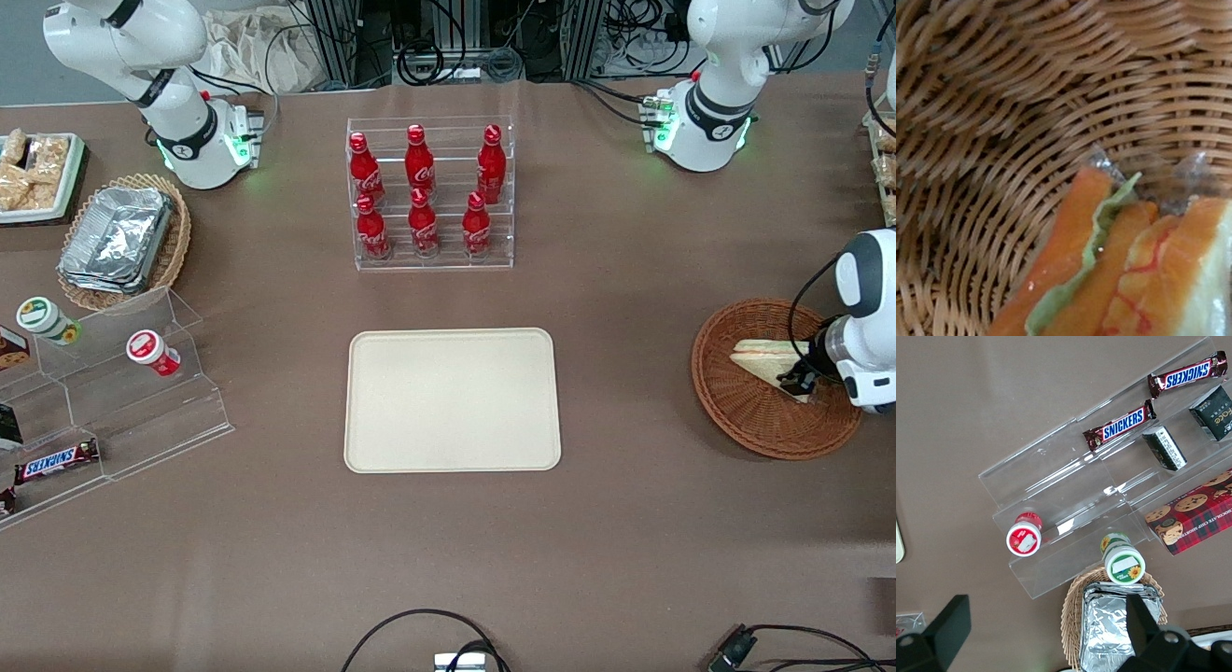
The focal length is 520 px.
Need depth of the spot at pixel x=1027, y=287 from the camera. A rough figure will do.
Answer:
roughly 14 centimeters
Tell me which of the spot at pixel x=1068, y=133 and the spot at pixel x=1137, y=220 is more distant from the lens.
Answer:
the spot at pixel x=1068, y=133
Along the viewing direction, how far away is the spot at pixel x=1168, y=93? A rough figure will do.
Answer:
roughly 17 centimeters
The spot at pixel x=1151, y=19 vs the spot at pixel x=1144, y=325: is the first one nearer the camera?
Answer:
no
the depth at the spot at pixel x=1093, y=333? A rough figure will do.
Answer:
roughly 13 centimeters
